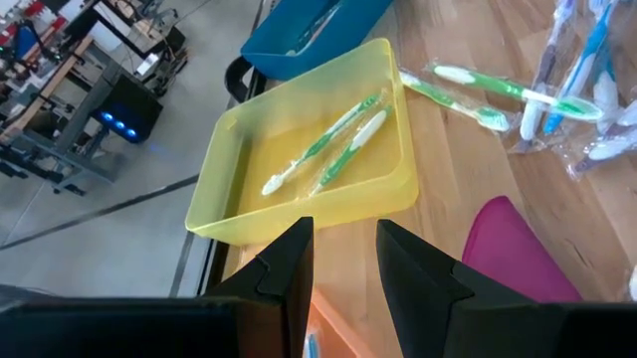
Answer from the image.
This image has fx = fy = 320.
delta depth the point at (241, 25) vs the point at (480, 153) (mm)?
3148
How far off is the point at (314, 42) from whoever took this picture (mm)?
424
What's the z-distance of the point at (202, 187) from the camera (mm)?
397
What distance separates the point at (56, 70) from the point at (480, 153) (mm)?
3643
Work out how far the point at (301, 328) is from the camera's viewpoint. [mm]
77
